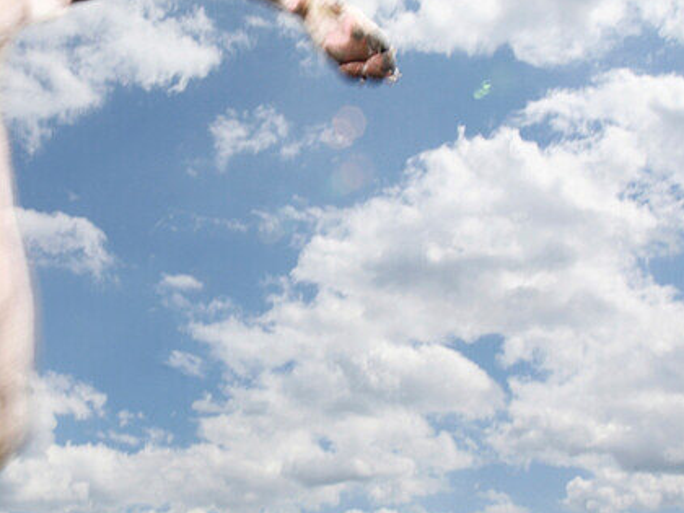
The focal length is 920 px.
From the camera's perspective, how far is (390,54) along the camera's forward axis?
7.02 ft

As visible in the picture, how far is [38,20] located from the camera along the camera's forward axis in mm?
984

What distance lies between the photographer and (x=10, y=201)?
1.14 meters

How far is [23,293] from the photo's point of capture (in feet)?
3.62
